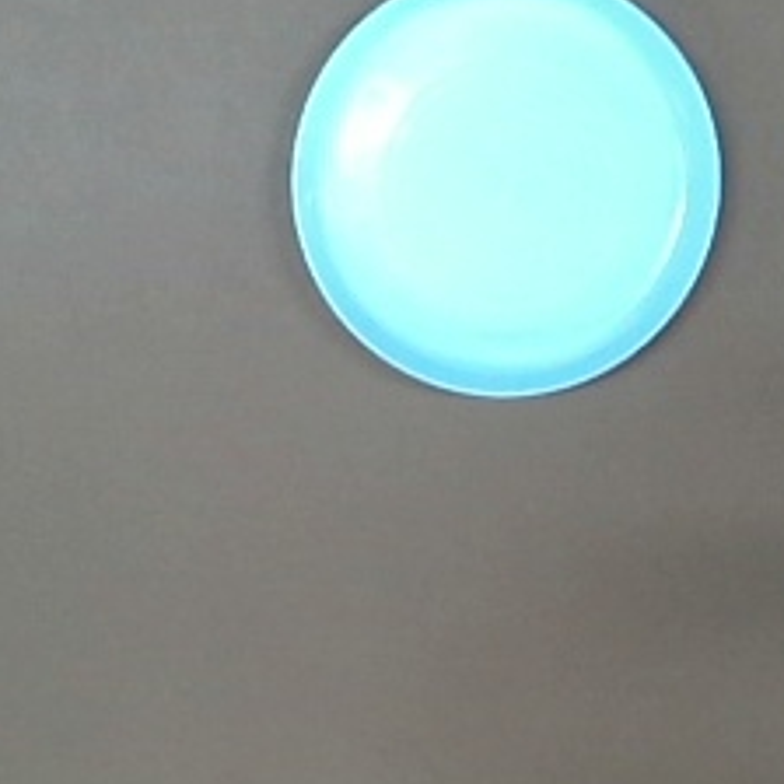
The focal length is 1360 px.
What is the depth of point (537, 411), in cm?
62.1
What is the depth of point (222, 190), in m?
0.613
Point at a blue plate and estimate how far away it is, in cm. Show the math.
Location: (502, 176)
Edge pixels: (292, 182), (719, 182)
Size in pixels = 719 - 292 = 427 px
True size ≈ 18.6 cm
Depth = focal length · true size / size in pixels = 1360 · 18.6 / 427 = 59.2 cm
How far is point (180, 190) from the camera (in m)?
0.614
